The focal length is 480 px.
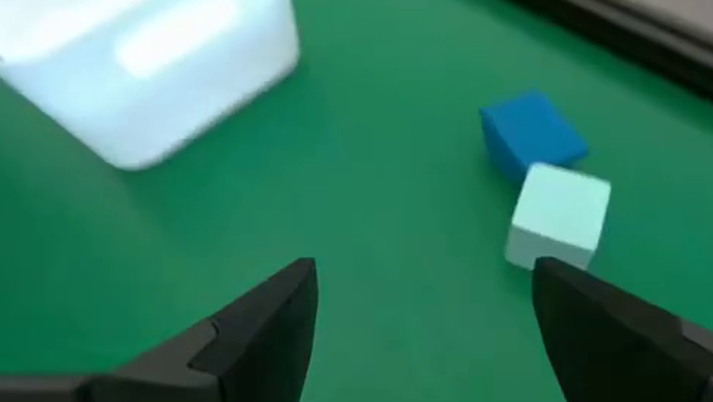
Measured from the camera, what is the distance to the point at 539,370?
164 millimetres

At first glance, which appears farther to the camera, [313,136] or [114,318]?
[313,136]

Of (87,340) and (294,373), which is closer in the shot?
(294,373)

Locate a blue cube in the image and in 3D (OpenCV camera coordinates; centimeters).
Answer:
[532,132], at (7.2, -2.8, 19.2)

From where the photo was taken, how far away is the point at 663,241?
0.180 m

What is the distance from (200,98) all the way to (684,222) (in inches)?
8.62

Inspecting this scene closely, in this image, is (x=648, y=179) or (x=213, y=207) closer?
(x=648, y=179)

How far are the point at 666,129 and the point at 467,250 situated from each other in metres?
0.108

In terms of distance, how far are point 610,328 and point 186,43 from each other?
7.85 inches

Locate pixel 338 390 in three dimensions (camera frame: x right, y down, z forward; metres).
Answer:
(-0.006, 0.068, 0.172)

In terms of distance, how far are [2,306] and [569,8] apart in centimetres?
30.4

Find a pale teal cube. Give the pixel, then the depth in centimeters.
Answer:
[561, 216], 16.0 centimeters

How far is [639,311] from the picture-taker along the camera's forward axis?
0.074 metres

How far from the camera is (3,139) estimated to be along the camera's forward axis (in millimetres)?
272

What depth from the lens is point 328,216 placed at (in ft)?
0.694

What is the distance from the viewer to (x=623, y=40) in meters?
0.228

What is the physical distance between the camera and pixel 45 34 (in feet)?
1.015

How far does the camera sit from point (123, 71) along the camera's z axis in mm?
201

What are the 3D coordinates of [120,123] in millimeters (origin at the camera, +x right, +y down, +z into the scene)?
(-105, -35, 217)
